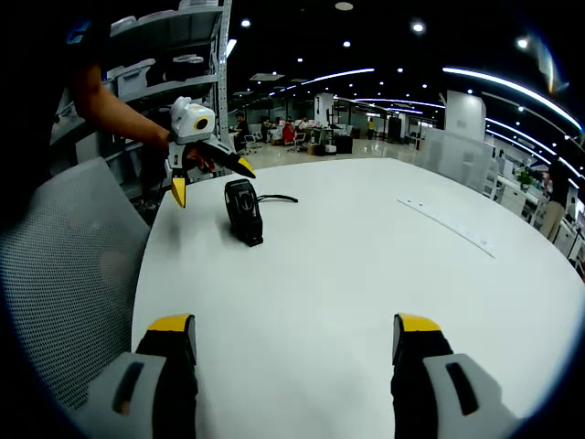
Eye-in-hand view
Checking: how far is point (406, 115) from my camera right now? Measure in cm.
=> 501.3 cm.
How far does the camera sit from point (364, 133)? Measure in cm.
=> 549.1 cm.
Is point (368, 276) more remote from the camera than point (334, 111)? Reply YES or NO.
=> NO.
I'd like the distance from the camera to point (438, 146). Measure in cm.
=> 82.1 cm.
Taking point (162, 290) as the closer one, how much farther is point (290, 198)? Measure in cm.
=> 23.3 cm.
